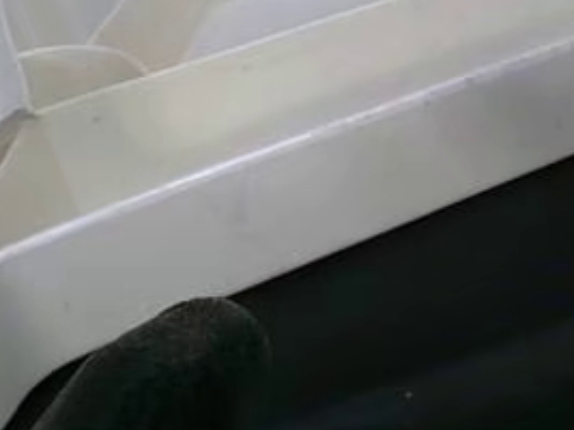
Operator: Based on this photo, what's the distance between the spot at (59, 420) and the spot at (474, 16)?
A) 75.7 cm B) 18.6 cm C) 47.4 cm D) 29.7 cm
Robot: B) 18.6 cm
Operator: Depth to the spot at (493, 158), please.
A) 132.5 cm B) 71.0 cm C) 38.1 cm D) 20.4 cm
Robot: D) 20.4 cm
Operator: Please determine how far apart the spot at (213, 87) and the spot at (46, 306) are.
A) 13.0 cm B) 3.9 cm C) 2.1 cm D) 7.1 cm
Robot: D) 7.1 cm
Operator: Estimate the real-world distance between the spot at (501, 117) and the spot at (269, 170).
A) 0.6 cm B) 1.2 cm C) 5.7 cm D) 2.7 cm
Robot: C) 5.7 cm
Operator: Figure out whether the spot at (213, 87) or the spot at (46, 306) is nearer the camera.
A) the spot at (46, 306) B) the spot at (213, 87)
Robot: A) the spot at (46, 306)
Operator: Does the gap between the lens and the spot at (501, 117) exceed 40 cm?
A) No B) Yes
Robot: A) No
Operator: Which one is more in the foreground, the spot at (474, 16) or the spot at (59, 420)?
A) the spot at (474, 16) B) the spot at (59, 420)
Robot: B) the spot at (59, 420)
